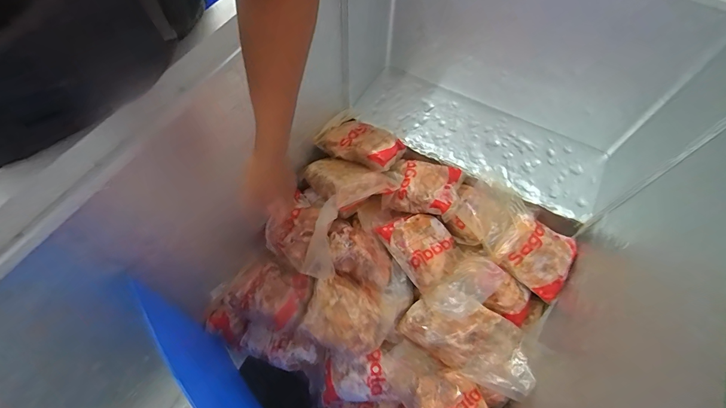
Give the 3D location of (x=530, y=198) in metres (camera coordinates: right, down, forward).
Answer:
(0.440, -0.013, 0.935)

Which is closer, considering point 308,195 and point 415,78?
point 308,195

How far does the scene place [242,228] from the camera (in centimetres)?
95.3

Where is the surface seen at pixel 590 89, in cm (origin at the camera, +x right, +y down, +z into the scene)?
(61.0, -30.7, 95.3)

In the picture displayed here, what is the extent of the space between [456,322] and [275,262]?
0.464m

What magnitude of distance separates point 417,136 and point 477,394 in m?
0.673

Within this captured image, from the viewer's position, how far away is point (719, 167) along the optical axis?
63.8 centimetres

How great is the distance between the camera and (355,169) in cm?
89.9

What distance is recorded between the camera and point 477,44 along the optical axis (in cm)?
97.1

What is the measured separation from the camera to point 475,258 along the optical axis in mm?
887

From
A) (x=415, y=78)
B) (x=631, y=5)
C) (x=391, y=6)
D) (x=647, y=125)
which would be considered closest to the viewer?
(x=631, y=5)

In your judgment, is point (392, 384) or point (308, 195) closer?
point (392, 384)

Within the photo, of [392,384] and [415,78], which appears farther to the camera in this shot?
[415,78]

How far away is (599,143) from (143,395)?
1.308 metres

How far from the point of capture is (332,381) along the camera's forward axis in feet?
2.653

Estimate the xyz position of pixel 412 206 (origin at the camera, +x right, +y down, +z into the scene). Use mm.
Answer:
(127, 5, 917)

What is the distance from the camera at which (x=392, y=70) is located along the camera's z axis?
45.02 inches

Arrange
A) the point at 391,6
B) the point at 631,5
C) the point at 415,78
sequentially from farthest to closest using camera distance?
the point at 415,78 → the point at 391,6 → the point at 631,5

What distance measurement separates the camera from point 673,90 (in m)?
0.792

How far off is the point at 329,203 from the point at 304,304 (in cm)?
25.6

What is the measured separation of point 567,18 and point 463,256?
62.4cm

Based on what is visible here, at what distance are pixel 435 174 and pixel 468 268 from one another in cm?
25.4

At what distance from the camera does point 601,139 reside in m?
0.984
